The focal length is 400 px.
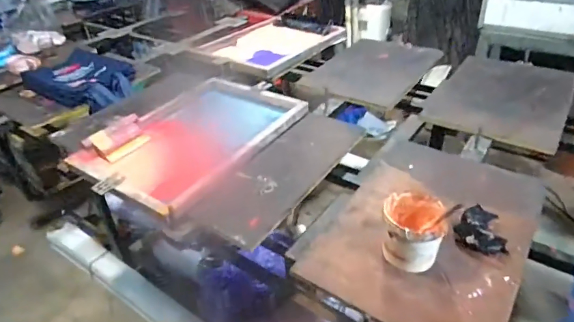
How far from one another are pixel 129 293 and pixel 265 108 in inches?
45.37

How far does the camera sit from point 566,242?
3.088 ft

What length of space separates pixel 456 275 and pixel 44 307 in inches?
75.20

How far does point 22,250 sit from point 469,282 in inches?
89.01

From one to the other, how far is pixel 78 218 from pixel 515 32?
268.9 centimetres

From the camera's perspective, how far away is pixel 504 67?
169.6cm

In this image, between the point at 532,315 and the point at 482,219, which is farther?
the point at 482,219

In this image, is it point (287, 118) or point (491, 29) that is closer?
point (287, 118)

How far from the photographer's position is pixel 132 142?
51.78 inches

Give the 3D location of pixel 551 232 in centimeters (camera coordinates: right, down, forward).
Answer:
(61.5, 16.7, 95.2)

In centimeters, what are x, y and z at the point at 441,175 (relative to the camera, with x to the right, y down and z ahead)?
(42.4, 4.0, 111.3)

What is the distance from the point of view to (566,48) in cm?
213.2

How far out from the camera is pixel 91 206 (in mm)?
2328

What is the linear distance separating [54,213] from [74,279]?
0.608m

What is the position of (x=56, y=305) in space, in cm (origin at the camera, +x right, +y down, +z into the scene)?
(-110.4, 69.2, 188.4)

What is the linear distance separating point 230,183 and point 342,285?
449 millimetres

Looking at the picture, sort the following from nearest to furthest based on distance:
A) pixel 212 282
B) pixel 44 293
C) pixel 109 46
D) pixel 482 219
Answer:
pixel 482 219
pixel 212 282
pixel 44 293
pixel 109 46

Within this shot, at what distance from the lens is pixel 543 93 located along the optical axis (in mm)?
1501

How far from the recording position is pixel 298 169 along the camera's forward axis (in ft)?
3.915

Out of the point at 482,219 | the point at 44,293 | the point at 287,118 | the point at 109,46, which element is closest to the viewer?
the point at 482,219

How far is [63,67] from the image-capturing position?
1.856 m

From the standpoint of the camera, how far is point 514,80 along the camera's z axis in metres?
1.618

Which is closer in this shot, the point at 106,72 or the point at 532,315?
the point at 532,315
